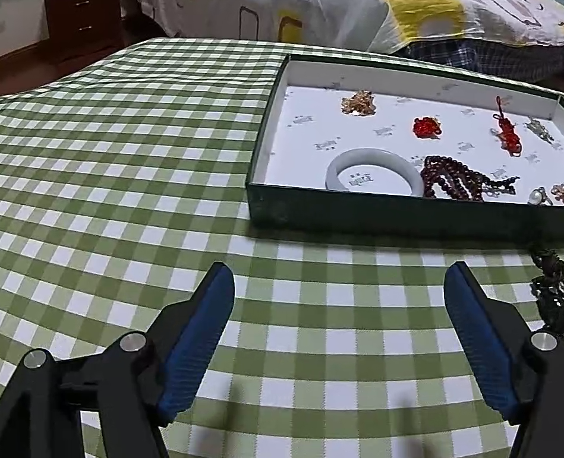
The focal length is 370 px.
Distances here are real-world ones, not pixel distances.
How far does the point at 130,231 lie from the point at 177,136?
10.7cm

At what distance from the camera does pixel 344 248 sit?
0.216 meters

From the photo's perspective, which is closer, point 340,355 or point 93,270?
point 340,355

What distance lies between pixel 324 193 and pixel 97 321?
14.4 cm

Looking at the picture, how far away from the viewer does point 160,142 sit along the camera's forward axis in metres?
0.286

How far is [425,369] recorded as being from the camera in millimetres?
161

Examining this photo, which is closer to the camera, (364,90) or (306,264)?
(306,264)

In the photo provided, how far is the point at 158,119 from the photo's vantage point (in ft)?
1.021

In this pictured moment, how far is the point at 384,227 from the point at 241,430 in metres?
0.140

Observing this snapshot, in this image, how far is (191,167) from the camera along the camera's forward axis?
0.871 ft

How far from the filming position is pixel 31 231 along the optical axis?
21.4 cm

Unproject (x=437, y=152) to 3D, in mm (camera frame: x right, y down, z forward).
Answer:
(130, -63, 283)

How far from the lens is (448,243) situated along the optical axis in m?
0.216

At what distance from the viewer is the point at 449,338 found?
0.563ft

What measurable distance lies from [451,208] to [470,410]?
11.5 cm

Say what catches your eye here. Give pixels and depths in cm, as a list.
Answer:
- dark nightstand (82, 10): 150.7 cm
- tassel (554, 286): 18.2 cm
- tray (453, 218): 20.2 cm

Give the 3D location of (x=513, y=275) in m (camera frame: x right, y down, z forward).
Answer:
(0.142, 0.034, 0.196)

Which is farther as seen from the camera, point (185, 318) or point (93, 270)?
point (93, 270)
